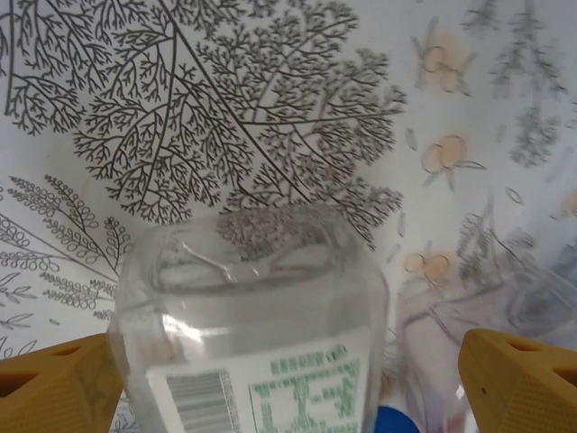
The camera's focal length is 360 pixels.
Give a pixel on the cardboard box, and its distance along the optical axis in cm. I don't see the cardboard box anywhere in the frame.
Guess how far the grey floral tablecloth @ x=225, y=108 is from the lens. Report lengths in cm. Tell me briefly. The estimated depth of the grey floral tablecloth @ x=225, y=108 from the camera is 9.3 centimeters.
